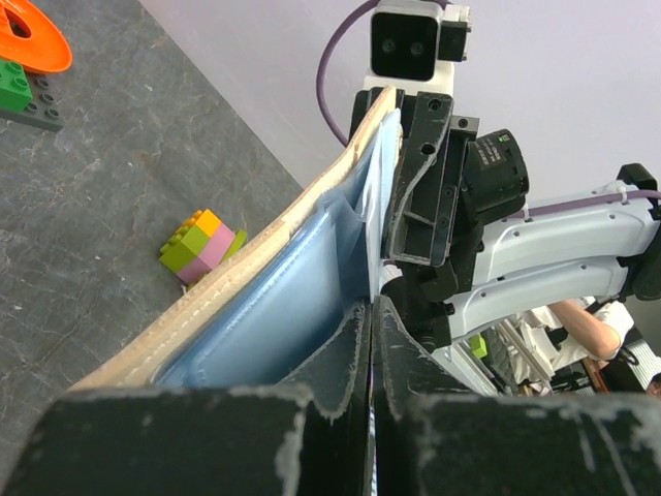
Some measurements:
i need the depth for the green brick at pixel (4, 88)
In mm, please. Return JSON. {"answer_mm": 315}
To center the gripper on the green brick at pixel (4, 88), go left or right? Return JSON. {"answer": "left"}
